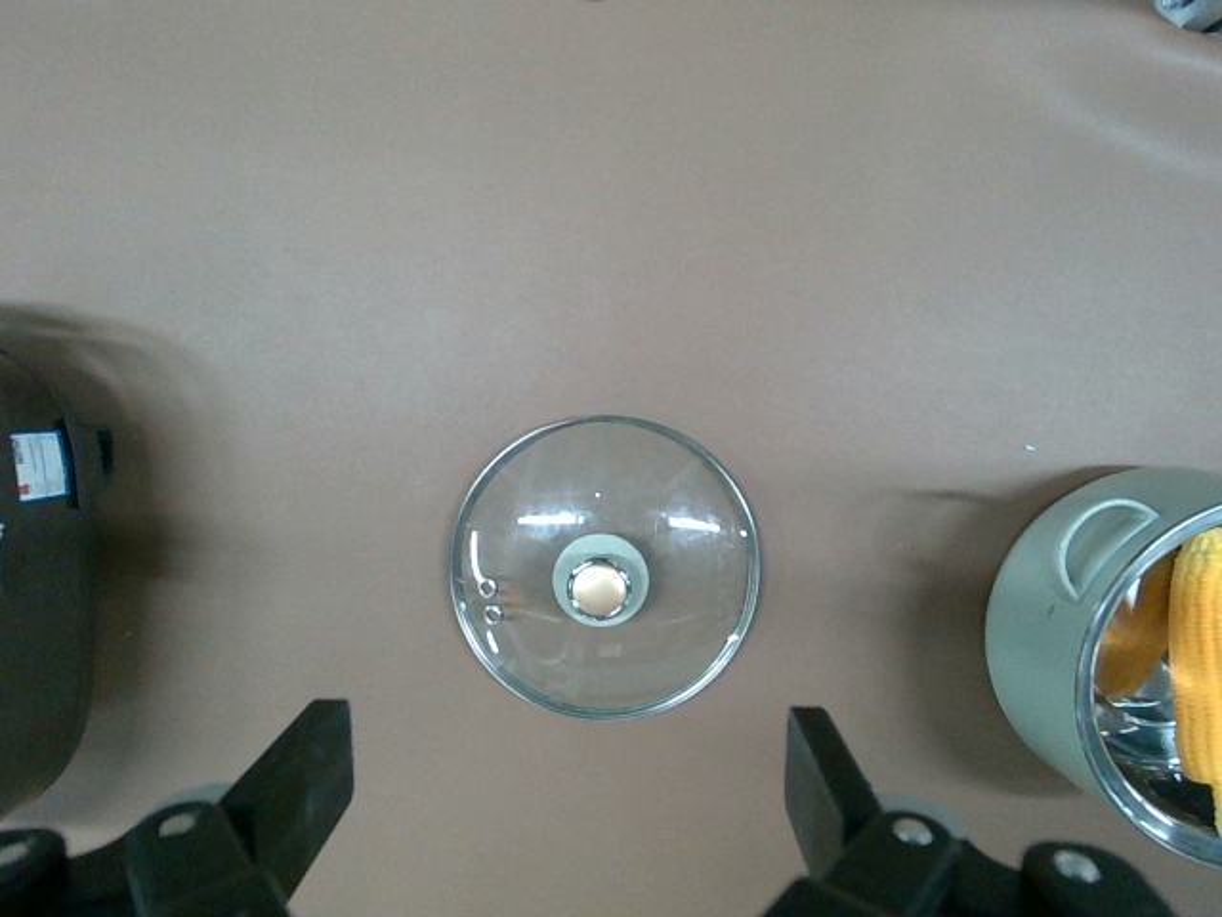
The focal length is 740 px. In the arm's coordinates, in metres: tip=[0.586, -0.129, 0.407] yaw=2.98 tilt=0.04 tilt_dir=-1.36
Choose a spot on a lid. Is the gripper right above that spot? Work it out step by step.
Lid: pixel (604, 554)
Going straight down, the gripper lands at: (613, 520)
Gap right in the image ≈ -0.007 m
Gap up in the image ≈ -0.021 m
Image right, in the arm's axes = (cos(yaw), sin(yaw)) = (cos(2.98), sin(2.98)) = (-0.987, 0.161)
Image up, in the arm's axes = (-sin(yaw), cos(yaw)) = (-0.161, -0.987)
Move = gap right × image right + gap up × image up = -0.007 × (-0.987, 0.161) + (-0.021) × (-0.161, -0.987) = (0.010, 0.020) m
New position = tip + move = (0.586, -0.129) + (0.010, 0.020) = (0.596, -0.109) m
Distance to move = √(0.010² + 0.020²) = 0.022 m
Lined up (within 0.02 m)? 0.022 ≥ 0.02, so no
